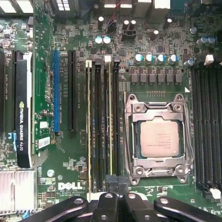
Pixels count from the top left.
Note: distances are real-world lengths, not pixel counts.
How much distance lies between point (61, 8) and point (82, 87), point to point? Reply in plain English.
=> Roughly 88 millimeters.
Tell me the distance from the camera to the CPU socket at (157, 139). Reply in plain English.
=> About 205 millimeters from the camera.
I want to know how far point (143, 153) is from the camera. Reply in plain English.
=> Its depth is about 202 millimeters.
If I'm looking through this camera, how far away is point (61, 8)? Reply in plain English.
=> The depth is 196 millimeters.
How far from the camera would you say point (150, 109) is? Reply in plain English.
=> Depth: 209 millimeters.
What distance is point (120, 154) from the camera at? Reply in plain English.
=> Around 206 millimeters.
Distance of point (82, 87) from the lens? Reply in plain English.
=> Approximately 209 millimeters.
